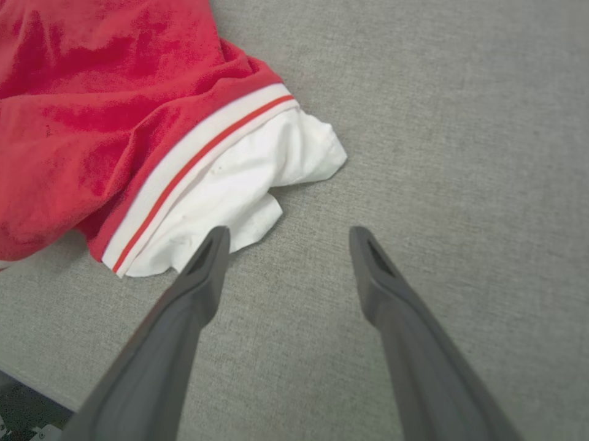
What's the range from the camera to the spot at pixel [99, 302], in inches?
7.0 in
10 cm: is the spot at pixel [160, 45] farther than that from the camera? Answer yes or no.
yes
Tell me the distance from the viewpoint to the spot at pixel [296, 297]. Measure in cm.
16.4 cm
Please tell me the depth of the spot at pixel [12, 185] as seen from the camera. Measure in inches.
5.6 in
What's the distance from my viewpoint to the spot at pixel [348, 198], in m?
0.173 m
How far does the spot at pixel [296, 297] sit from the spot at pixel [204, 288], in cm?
9.0 cm
